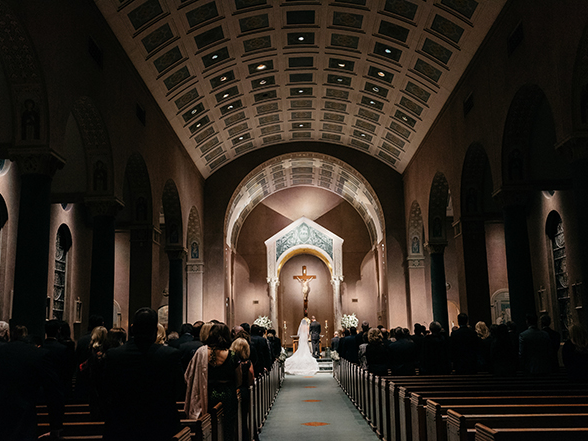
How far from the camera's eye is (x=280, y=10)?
54.2 ft

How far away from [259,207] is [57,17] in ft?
81.0

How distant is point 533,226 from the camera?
19791 mm

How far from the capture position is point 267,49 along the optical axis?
60.7 feet

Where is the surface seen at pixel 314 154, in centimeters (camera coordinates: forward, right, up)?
(2738, 98, 317)

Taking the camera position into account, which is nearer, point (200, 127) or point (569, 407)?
point (569, 407)

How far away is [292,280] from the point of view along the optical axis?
36.5 metres

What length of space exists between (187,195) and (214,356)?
1713cm

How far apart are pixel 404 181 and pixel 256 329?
16473 mm

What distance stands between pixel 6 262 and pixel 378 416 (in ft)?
35.9

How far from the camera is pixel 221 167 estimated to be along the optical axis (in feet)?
88.4

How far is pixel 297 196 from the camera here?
35350 mm

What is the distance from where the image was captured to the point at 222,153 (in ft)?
84.3

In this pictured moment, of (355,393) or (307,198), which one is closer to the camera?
(355,393)

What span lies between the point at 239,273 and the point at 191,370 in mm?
28379

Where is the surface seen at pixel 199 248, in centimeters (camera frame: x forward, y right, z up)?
(2565, -427, -126)

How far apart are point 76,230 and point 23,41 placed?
11.9m

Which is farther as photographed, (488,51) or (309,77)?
(309,77)

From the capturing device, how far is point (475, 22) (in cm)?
1457

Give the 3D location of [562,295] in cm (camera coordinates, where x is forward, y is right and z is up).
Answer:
(1807, 847, -237)

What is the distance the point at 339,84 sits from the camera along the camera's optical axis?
70.0 feet

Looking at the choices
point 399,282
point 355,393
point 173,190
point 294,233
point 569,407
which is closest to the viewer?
point 569,407

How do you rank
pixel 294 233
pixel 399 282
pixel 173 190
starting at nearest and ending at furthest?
1. pixel 173 190
2. pixel 399 282
3. pixel 294 233
